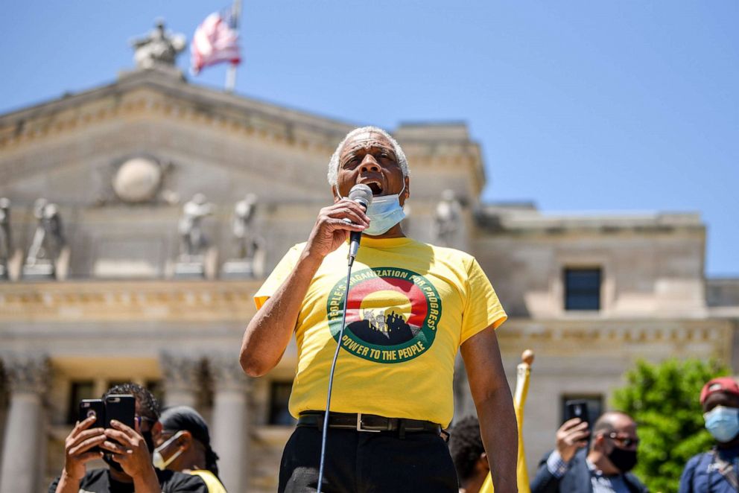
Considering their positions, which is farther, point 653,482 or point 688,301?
point 688,301

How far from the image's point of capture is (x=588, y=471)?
26.1 ft

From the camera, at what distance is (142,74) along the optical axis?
36.8m

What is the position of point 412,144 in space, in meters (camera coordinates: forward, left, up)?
(34.78, -1.26, 2.99)

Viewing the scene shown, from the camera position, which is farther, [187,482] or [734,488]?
[734,488]

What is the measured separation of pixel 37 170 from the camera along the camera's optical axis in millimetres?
36812

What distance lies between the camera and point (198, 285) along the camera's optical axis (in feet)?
108

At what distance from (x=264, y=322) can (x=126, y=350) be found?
29.5 meters

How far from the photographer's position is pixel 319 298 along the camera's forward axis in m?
4.84

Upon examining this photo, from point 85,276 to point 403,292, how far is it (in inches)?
1218

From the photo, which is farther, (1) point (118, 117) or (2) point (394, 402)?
(1) point (118, 117)

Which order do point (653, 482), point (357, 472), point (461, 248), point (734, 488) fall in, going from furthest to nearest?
1. point (461, 248)
2. point (653, 482)
3. point (734, 488)
4. point (357, 472)

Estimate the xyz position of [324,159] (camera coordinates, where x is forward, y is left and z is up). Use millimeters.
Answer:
(35656, 1359, 2616)

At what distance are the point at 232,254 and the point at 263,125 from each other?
4246 millimetres

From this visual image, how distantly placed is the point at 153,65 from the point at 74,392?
10826 mm

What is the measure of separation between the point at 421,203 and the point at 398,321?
95.8 feet

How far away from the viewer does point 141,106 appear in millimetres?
36438

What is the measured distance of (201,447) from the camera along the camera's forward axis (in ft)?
24.9

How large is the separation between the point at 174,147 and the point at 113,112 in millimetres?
2318

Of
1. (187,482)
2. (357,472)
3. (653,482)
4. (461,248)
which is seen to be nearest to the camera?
(357,472)

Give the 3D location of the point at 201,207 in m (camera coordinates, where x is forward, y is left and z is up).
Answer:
(33.78, 4.80, 1.12)

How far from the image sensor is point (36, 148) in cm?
3700

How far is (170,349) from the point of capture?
33188 mm
